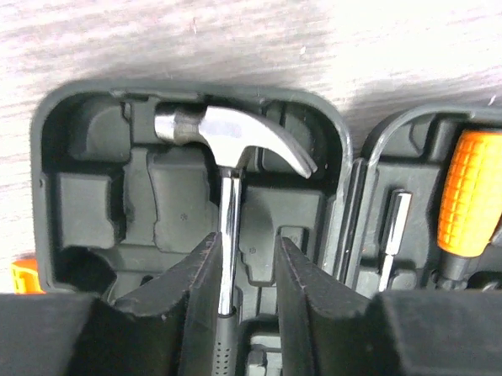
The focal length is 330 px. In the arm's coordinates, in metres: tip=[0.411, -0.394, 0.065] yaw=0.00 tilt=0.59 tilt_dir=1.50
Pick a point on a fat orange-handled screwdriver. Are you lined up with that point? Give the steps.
Fat orange-handled screwdriver: pixel (486, 155)
Where the gripper would land: (246, 227)
Gap right in the image ~ 0.110 m
Gap up in the image ~ 0.039 m
Image right, in the arm's axes = (cos(yaw), sin(yaw)) = (cos(0.00), sin(0.00)) = (1.000, 0.000)
Image up, in the arm's axes = (-sin(yaw), cos(yaw)) = (0.000, 1.000)
Move = gap right * image right + gap up * image up = 0.110 * (1.000, 0.000) + 0.039 * (0.000, 1.000) = (0.110, 0.039) m
Target = tip + move = (0.411, -0.394) + (0.110, 0.039) = (0.521, -0.355) m
Length of the move = sqrt(0.110**2 + 0.039**2) = 0.117 m
Lined up (within 0.02 m)? 0.117 >= 0.02, so no
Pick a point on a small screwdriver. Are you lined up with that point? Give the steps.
Small screwdriver: pixel (400, 198)
Where the gripper would land: (246, 227)
Gap right in the image ~ 0.077 m
Gap up in the image ~ 0.015 m
Image right, in the arm's axes = (cos(yaw), sin(yaw)) = (cos(0.00), sin(0.00)) = (1.000, 0.000)
Image up, in the arm's axes = (-sin(yaw), cos(yaw)) = (0.000, 1.000)
Move = gap right * image right + gap up * image up = 0.077 * (1.000, 0.000) + 0.015 * (0.000, 1.000) = (0.077, 0.015) m
Target = tip + move = (0.411, -0.394) + (0.077, 0.015) = (0.488, -0.379) m
Length of the move = sqrt(0.077**2 + 0.015**2) = 0.078 m
Lined up (within 0.02 m)? 0.078 >= 0.02, so no
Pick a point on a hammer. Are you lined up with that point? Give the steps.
Hammer: pixel (232, 132)
Where the gripper would land: (246, 227)
Gap right in the image ~ -0.007 m
Gap up in the image ~ 0.047 m
Image right, in the arm's axes = (cos(yaw), sin(yaw)) = (cos(0.00), sin(0.00)) = (1.000, 0.000)
Image up, in the arm's axes = (-sin(yaw), cos(yaw)) = (0.000, 1.000)
Move = gap right * image right + gap up * image up = -0.007 * (1.000, 0.000) + 0.047 * (0.000, 1.000) = (-0.007, 0.047) m
Target = tip + move = (0.411, -0.394) + (-0.007, 0.047) = (0.404, -0.347) m
Length of the move = sqrt((-0.007)**2 + 0.047**2) = 0.048 m
Lined up (within 0.02 m)? 0.048 >= 0.02, so no
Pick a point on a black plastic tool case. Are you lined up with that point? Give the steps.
Black plastic tool case: pixel (125, 201)
Where the gripper would land: (246, 227)
Gap right in the image ~ -0.063 m
Gap up in the image ~ 0.010 m
Image right, in the arm's axes = (cos(yaw), sin(yaw)) = (cos(0.00), sin(0.00)) = (1.000, 0.000)
Image up, in the arm's axes = (-sin(yaw), cos(yaw)) = (0.000, 1.000)
Move = gap right * image right + gap up * image up = -0.063 * (1.000, 0.000) + 0.010 * (0.000, 1.000) = (-0.063, 0.010) m
Target = tip + move = (0.411, -0.394) + (-0.063, 0.010) = (0.348, -0.384) m
Length of the move = sqrt((-0.063)**2 + 0.010**2) = 0.064 m
Lined up (within 0.02 m)? 0.064 >= 0.02, so no
